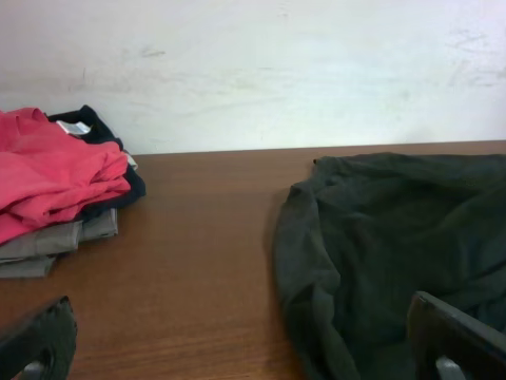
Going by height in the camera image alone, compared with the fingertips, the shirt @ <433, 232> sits higher.
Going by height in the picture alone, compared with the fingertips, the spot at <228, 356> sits lower.
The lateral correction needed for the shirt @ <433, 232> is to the right.
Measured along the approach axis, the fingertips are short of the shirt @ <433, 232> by 0.280 m.
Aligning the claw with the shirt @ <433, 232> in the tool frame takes 0.231 m right and 0.156 m down.
